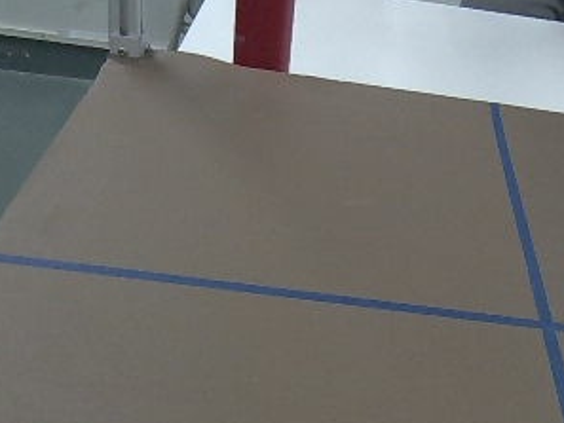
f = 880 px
Comparing the surface at (111, 404) and the surface at (162, 183), the smaller distance from the camera belongs to the surface at (111, 404).
distance from the surface at (263, 186) to the surface at (342, 258) is roughly 5 inches
The camera is separated from the surface at (67, 293) by 24 inches.
Depth comparison of the surface at (263, 186) and the surface at (207, 359): the farther is the surface at (263, 186).
